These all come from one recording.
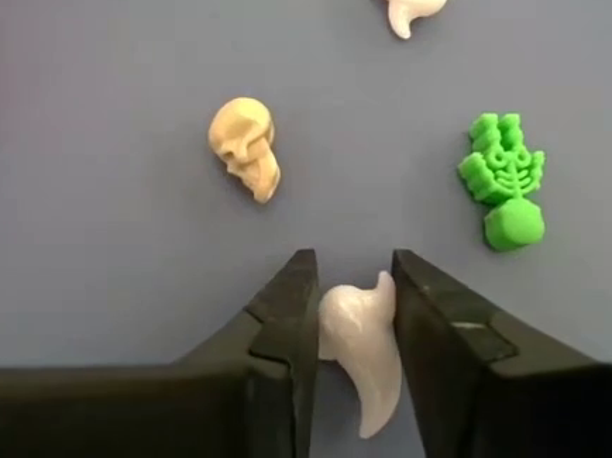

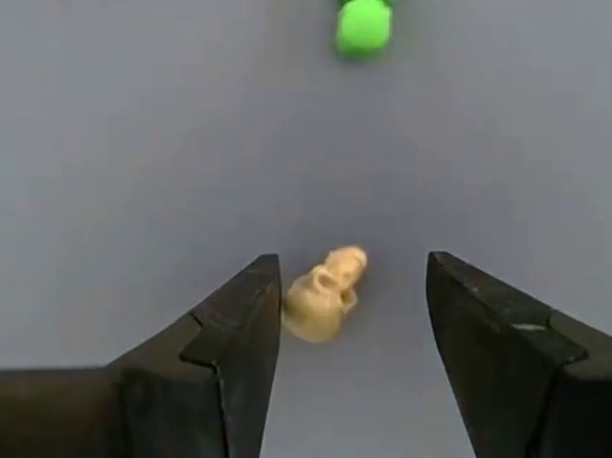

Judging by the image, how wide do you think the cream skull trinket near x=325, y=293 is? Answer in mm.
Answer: Roughly 14 mm
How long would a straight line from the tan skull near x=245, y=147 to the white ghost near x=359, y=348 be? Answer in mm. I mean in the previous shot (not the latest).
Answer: Roughly 51 mm
